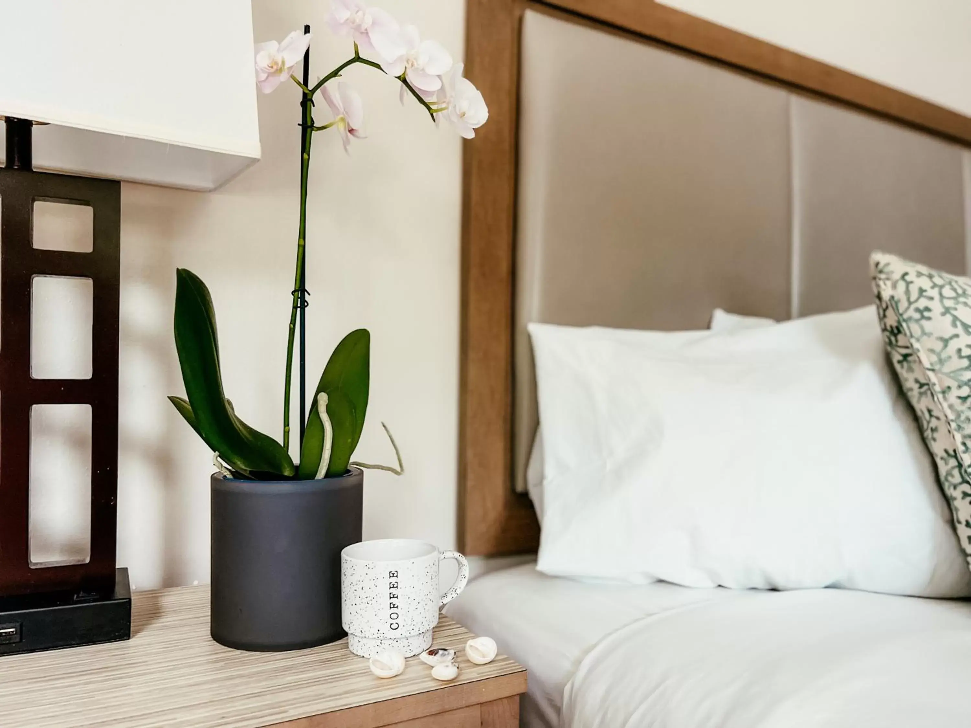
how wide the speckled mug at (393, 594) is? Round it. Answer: 0.10 m
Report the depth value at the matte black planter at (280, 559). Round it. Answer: 0.85 m
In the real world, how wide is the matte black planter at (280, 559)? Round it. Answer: 0.11 m
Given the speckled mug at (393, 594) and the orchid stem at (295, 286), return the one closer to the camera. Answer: The speckled mug
